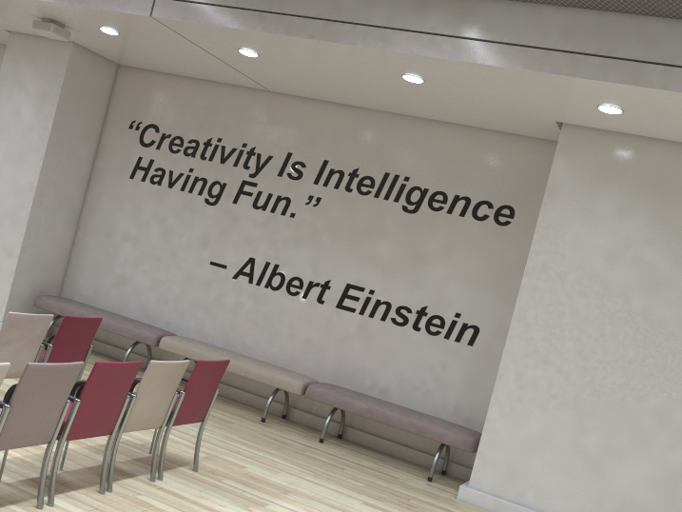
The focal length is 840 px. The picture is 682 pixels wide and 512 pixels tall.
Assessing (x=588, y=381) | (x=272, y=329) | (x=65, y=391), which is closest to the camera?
(x=65, y=391)

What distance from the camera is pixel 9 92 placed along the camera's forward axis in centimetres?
1016

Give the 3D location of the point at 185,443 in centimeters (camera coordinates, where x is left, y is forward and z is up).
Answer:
(130, 706, -158)

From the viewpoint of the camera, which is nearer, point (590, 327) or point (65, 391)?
point (65, 391)

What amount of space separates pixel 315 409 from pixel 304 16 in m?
4.22

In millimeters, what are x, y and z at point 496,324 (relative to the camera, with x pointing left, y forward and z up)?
(-1561, 8486, -695)

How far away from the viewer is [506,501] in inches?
292

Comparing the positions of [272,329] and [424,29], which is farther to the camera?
[272,329]

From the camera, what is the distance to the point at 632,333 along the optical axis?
718 centimetres

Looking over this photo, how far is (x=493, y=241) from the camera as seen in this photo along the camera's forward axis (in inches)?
338

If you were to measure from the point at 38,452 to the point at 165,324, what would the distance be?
13.7 feet

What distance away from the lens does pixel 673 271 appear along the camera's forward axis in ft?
23.3

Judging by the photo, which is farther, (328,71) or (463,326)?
(463,326)

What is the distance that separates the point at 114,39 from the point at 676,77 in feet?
19.1

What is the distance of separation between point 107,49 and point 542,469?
21.5 ft

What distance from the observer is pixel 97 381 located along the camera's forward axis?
496 cm

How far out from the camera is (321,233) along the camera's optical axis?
9.33 metres

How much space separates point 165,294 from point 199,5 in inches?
151

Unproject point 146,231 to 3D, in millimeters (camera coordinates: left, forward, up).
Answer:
(2349, 10213, 293)

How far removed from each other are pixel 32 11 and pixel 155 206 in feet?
8.54

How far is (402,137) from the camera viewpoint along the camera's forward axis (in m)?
9.08

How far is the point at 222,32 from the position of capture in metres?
7.48

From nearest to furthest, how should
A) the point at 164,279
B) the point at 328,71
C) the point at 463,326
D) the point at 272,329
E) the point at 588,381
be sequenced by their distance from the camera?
the point at 588,381 < the point at 328,71 < the point at 463,326 < the point at 272,329 < the point at 164,279
